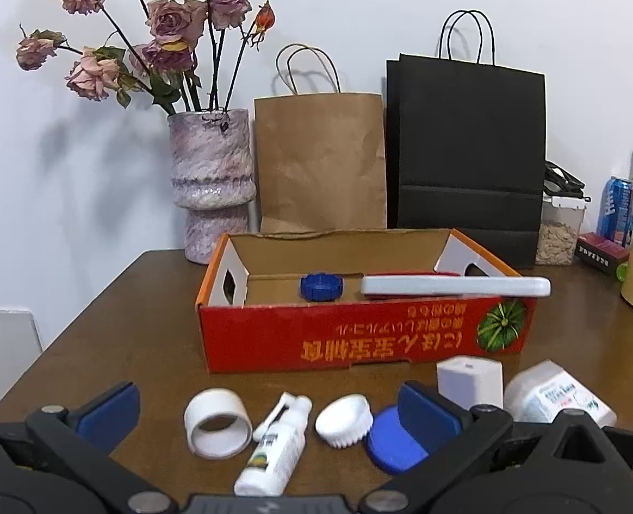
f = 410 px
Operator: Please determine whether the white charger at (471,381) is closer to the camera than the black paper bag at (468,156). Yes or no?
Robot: yes
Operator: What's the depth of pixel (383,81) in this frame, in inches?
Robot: 25.5in
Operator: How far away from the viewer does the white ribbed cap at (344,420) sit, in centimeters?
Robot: 26.7cm
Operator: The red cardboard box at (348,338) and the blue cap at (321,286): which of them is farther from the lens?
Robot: the blue cap
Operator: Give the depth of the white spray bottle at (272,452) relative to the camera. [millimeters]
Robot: 231mm
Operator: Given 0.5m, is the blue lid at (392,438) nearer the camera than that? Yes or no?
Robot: yes
